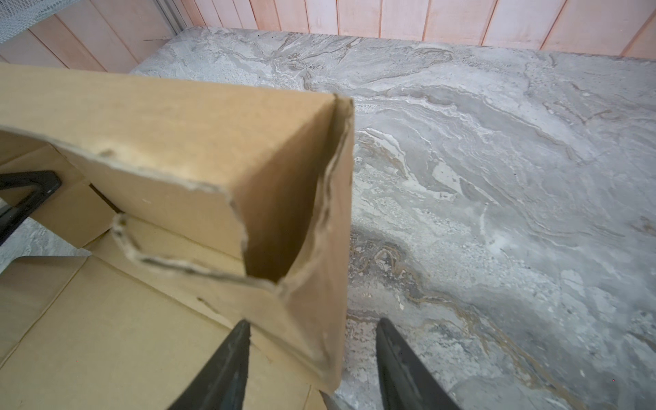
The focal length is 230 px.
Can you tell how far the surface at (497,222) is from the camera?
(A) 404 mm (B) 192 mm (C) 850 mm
B
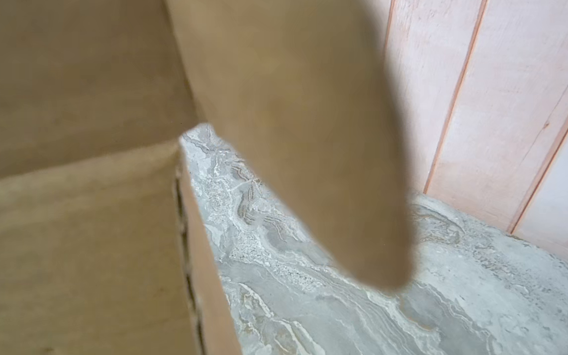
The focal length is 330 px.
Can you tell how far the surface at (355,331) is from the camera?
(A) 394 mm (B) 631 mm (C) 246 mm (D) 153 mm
C
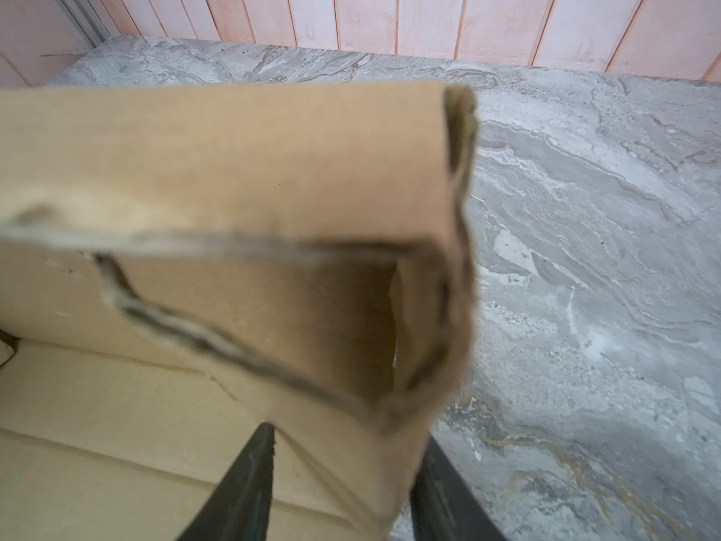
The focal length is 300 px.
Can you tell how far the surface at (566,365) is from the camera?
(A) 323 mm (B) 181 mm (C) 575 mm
B
